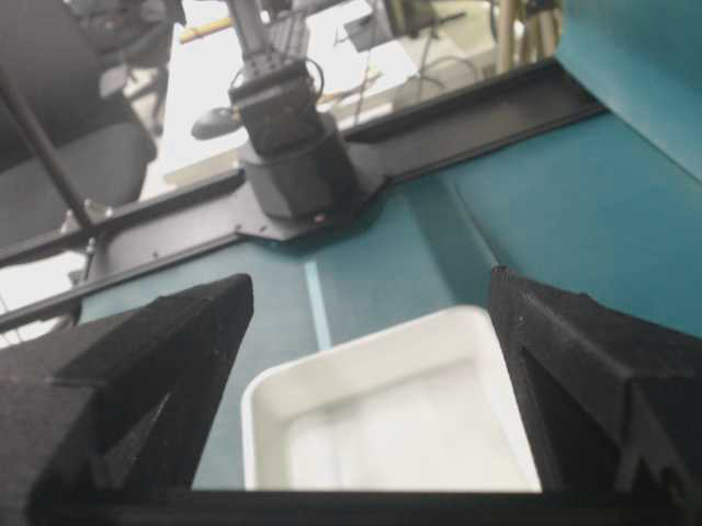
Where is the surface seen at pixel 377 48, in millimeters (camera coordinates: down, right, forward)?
(-435, 61, 1380)

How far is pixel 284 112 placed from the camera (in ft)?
2.677

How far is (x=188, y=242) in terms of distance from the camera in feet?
3.029

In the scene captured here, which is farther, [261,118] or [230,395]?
[261,118]

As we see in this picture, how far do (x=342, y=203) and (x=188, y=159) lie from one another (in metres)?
0.494

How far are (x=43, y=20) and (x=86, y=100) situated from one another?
0.235m

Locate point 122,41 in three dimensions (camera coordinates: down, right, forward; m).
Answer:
(-1.005, -0.970, 3.081)

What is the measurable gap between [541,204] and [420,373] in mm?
266

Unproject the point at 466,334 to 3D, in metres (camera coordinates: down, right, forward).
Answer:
(0.053, 0.103, 0.609)

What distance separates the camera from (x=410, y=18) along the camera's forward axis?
1.417 meters

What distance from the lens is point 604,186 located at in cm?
75.7

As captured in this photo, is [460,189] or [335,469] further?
[460,189]

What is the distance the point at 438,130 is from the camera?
96.0 centimetres

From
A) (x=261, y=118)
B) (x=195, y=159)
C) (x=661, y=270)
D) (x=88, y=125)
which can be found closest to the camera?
(x=661, y=270)

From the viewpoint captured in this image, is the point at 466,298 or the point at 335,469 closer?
the point at 335,469

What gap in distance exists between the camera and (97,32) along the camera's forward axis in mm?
3049

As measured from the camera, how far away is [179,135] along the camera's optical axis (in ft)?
4.423

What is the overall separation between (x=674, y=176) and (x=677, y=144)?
41 mm

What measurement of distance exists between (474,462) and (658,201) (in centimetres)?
35.8

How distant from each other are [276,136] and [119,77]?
1.235 m

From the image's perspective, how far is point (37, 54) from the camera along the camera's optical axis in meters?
1.942

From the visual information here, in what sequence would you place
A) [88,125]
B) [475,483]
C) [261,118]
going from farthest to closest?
[88,125] > [261,118] > [475,483]

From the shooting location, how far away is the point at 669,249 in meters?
0.656
